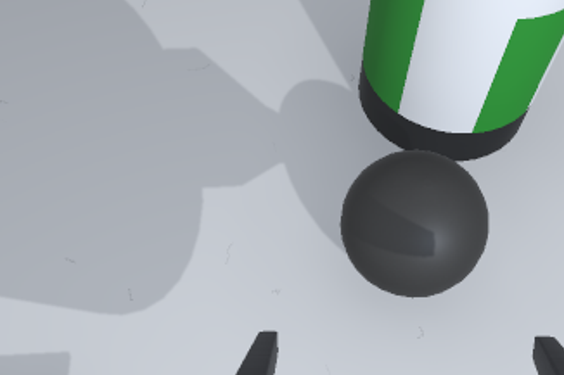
Centering the tool tip on the ball at (414, 223) calls for a sideways translation of 0.4 centimetres to the right.
The straight-line distance between the gripper tips and pixel (68, 121) is 14.3 centimetres.
The depth of the ball at (414, 223) is 15.6 centimetres.
